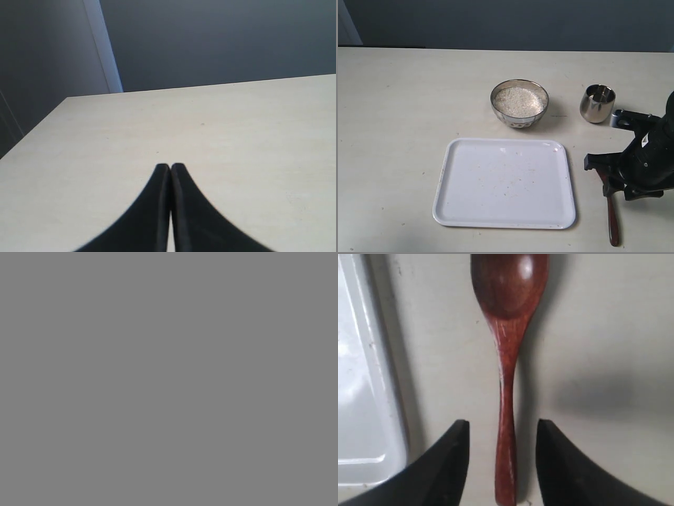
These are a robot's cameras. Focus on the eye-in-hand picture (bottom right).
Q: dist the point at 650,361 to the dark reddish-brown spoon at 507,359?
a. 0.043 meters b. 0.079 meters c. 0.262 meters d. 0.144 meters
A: b
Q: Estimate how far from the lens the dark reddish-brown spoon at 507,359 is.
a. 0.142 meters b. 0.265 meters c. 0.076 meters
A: a
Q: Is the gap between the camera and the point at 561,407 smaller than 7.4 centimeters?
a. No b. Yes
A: a
